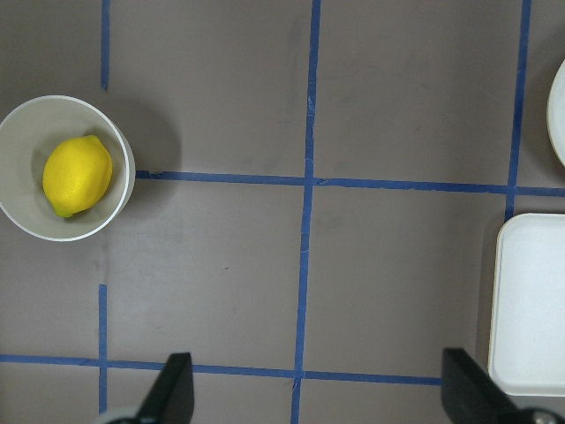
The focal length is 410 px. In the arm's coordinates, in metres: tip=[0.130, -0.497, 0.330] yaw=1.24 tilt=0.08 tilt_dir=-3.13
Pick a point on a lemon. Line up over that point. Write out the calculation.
Lemon: pixel (77, 172)
Spot straight below the gripper: (303, 250)
Error right in the image ≈ -0.239 m
Error up in the image ≈ 0.095 m
Image right, in the arm's axes = (cos(yaw), sin(yaw)) = (cos(1.24), sin(1.24)) = (0.325, 0.946)
Image up, in the arm's axes = (-sin(yaw), cos(yaw)) = (-0.946, 0.325)
Move = error right · image right + error up · image up = -0.239 · (0.325, 0.946) + 0.095 · (-0.946, 0.325) = (-0.168, -0.195) m
Target = tip + move = (0.130, -0.497) + (-0.168, -0.195) = (-0.038, -0.692) m
Distance to move = √((-0.168)² + (-0.195)²) = 0.257 m
Lined up before the move (within 0.02 m)? 0.257 ≥ 0.02, so no
